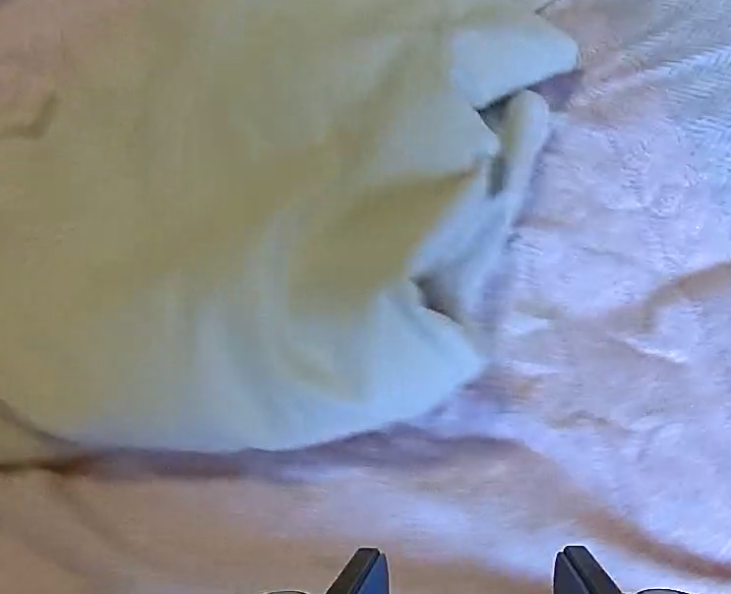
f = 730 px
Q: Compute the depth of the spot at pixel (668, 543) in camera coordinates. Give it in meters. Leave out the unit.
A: 0.285
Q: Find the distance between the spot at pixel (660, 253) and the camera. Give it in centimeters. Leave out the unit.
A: 34.7
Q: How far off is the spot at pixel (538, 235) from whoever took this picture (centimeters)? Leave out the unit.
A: 36.5
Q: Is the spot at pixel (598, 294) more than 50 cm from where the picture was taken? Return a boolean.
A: False
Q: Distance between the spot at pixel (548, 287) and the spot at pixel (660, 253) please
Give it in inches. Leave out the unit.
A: 2.4
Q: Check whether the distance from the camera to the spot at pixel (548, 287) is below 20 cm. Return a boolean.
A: False
